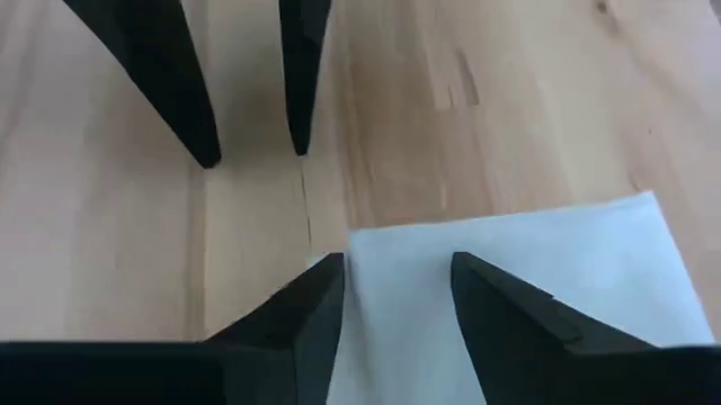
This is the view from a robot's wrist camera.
**For pixel [77, 240] and pixel [641, 80], which is farther from the camera?**
pixel [641, 80]

**From where this photo was taken, how far away is pixel [148, 271], in cm? Roughly is fine. Say it as you would aloud.**
twelve centimetres

**What's the as-the-crow-flies distance from pixel [220, 117] to pixel [641, 80], in cm? Roughly is fine. Say it as you would aloud.**
seventeen centimetres

